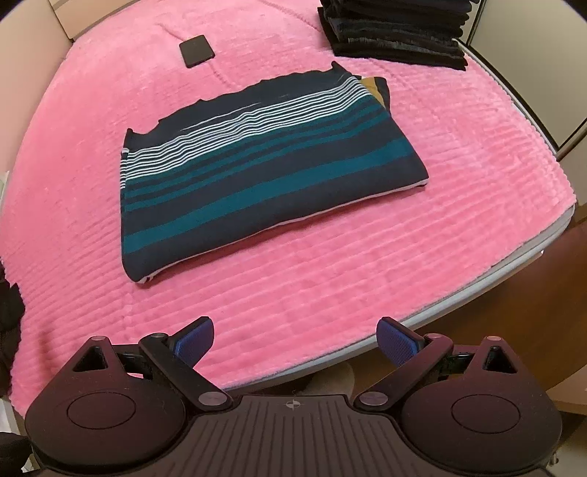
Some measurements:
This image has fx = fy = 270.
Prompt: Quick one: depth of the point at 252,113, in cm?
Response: 41.8 centimeters.

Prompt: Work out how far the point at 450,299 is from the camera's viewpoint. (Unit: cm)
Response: 31.6 centimeters.

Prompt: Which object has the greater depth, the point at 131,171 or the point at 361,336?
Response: The point at 131,171.

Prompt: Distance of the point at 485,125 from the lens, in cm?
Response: 39.7 centimeters.

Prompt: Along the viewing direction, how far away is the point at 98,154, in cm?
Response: 44.4 centimeters.

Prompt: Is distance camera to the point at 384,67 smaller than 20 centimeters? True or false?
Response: False.

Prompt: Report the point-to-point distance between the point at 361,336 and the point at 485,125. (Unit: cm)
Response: 47.8 centimeters.

